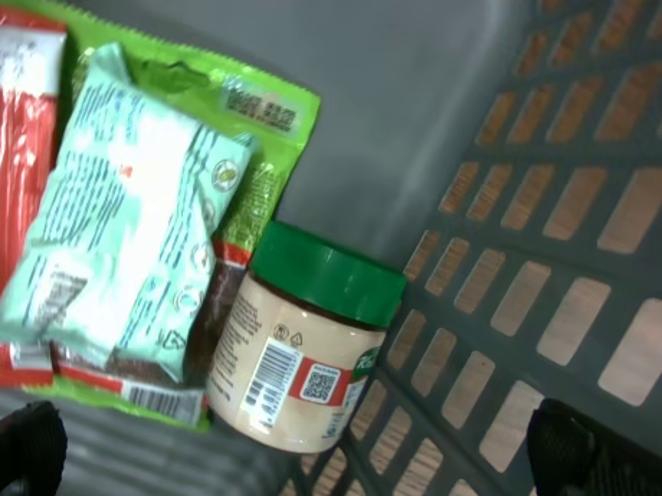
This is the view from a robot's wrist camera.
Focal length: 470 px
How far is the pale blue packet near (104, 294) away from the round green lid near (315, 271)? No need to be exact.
Looks like 8 centimeters.

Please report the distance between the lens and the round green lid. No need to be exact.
That's 17 centimeters.

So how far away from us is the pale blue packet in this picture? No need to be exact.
The camera is 18 centimeters from the pale blue packet.

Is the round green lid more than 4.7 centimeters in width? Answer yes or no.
no

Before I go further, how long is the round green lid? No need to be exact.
Estimated 6 centimeters.

